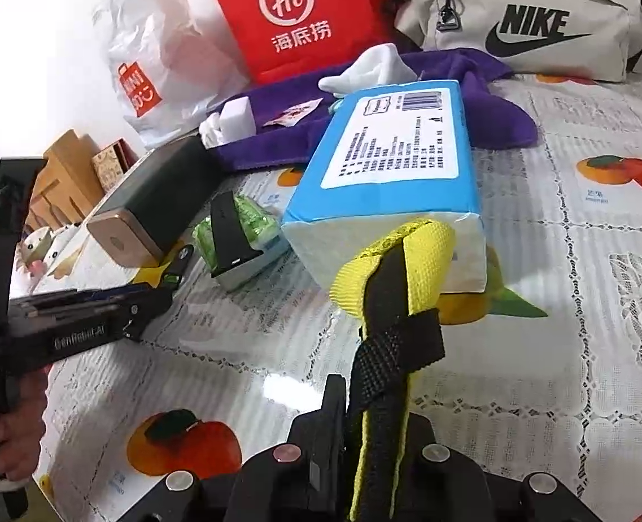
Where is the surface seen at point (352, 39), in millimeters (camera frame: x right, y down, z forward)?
(35, -316, 420)

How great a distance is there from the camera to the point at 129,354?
222mm

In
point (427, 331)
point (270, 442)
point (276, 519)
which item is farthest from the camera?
point (270, 442)

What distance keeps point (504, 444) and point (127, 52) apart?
66.6cm

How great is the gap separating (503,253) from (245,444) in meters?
0.167

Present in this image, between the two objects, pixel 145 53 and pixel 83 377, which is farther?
pixel 145 53

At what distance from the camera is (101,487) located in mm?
150

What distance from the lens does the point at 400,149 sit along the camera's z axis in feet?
0.543

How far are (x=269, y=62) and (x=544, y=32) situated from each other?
401 millimetres

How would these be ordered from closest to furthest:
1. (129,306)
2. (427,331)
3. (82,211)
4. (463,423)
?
(427,331) < (463,423) < (129,306) < (82,211)

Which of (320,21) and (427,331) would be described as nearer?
(427,331)

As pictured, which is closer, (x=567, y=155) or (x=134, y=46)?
(x=567, y=155)

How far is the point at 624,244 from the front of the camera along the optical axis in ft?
0.468

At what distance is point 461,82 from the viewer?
0.297m

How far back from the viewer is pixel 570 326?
0.127m

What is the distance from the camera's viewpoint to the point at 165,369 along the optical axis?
199 mm

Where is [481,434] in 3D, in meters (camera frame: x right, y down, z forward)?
(0.062, 0.067, 0.113)

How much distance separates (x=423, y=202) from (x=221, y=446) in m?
0.147

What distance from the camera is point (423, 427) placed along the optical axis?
83 millimetres

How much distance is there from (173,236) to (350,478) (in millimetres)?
282

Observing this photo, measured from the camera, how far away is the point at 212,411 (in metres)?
0.165

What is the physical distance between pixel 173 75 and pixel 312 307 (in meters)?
0.485

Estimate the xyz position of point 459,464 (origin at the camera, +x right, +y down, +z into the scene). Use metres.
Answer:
(0.030, 0.045, 0.064)
